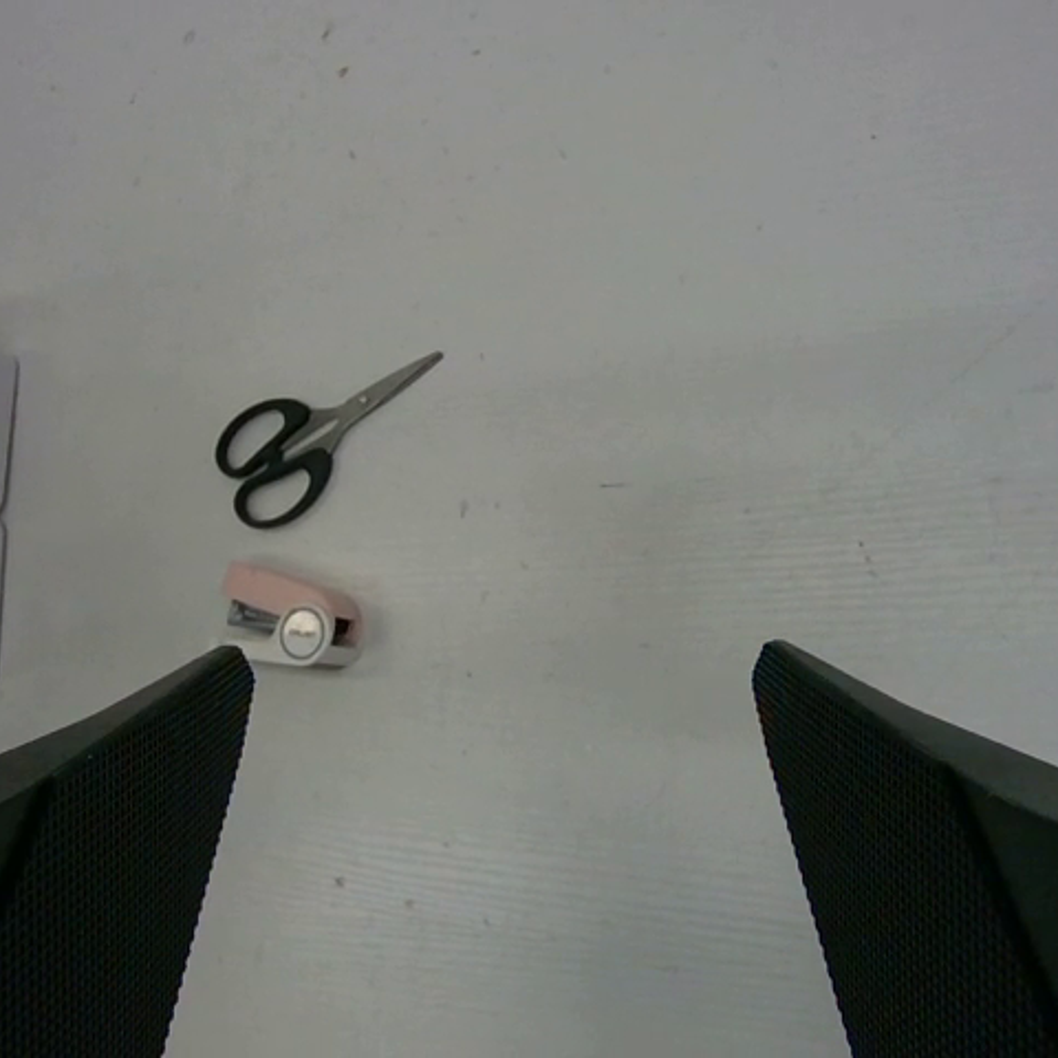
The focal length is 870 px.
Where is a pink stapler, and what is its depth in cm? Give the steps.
Position in the image: (287, 618)
Edges: (229, 610), (363, 623)
Apparent size = √((363 - 229)² + (623 - 610)²) = 135 px
True size ≈ 5.8 cm
Depth = focal length × true size / apparent size = 870 × 5.8 / 135 = 37.4 cm
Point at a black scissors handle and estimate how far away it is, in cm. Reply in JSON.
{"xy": [311, 461], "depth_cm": 38.3}
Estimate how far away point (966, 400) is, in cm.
29.6
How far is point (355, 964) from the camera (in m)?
0.343
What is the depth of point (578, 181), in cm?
36.3
